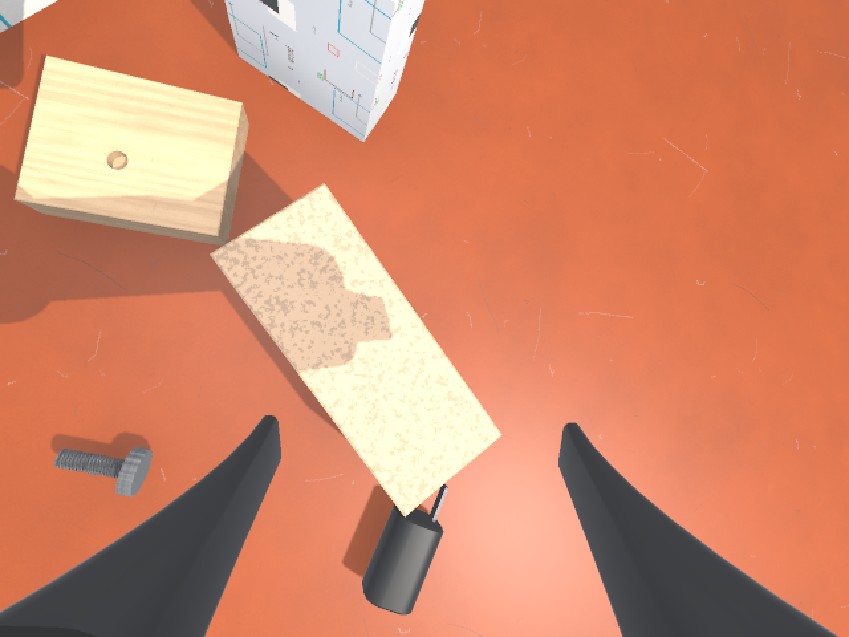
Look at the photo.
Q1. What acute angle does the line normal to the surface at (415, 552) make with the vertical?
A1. 0°

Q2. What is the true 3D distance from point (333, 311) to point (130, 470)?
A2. 4 inches

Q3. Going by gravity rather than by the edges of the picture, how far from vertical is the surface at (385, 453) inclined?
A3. 90°

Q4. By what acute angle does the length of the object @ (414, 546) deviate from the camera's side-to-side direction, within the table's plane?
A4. 66°

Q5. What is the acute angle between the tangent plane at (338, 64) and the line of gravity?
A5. 0°

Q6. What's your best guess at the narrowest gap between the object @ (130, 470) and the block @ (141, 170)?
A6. 4 inches

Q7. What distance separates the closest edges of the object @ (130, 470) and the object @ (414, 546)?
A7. 4 inches

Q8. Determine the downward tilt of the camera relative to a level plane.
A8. 77°

